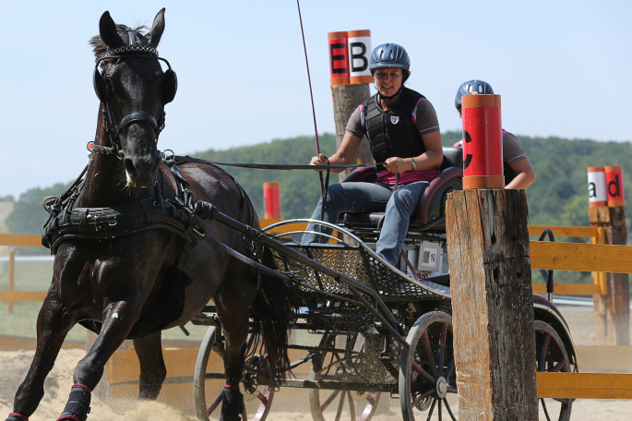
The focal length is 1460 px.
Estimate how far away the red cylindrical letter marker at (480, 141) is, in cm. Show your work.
Edges: (481, 94), (484, 188)
Real size across the line of sight ≈ 35.2 cm
Size in pixels = sqrt((484 - 481)^2 + (188 - 94)^2) = 94 px
Distance = focal length * real size / size in pixels = 1460 * 35.2 / 94 = 546.7 cm
